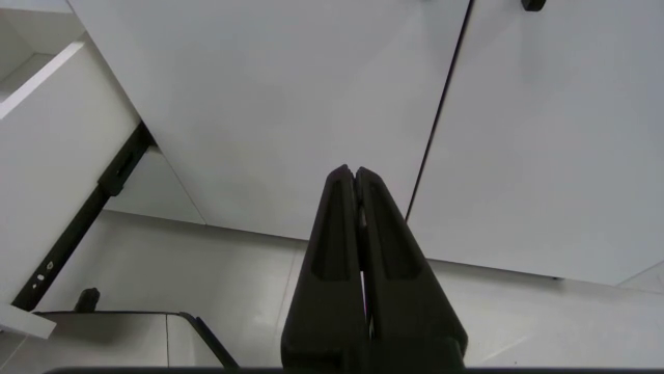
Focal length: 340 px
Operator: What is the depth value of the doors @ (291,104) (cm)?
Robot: That's 40.6 cm.
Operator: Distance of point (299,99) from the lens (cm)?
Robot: 39.8 cm.
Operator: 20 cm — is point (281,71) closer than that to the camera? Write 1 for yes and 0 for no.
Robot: 0
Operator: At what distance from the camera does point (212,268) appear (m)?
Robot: The camera is 0.758 m from point (212,268).
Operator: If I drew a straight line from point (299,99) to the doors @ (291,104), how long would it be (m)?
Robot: It's about 0.014 m.
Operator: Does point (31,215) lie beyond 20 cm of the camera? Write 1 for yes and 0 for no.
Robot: 1
